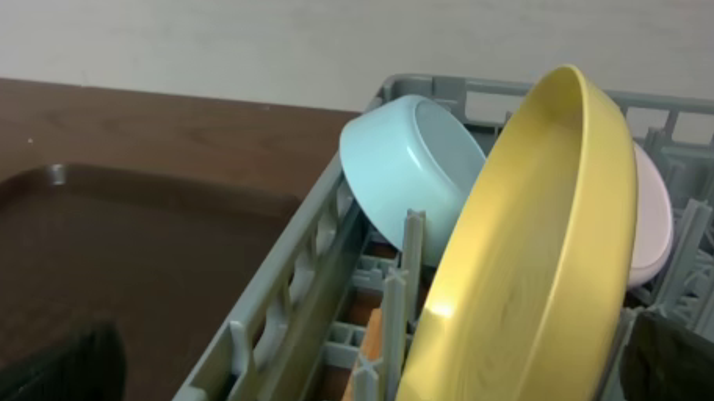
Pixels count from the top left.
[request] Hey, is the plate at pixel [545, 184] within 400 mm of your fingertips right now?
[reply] Yep
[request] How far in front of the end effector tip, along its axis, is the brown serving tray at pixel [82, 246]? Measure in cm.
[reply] 26.5 cm
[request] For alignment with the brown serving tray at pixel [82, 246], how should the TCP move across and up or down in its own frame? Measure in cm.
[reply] 22.4 cm to the left, then 14.6 cm down
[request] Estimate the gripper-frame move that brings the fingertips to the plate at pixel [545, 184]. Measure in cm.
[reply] 8.2 cm to the right, then 2.9 cm down, then 13.8 cm forward
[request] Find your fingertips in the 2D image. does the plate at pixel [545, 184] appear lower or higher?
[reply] Higher
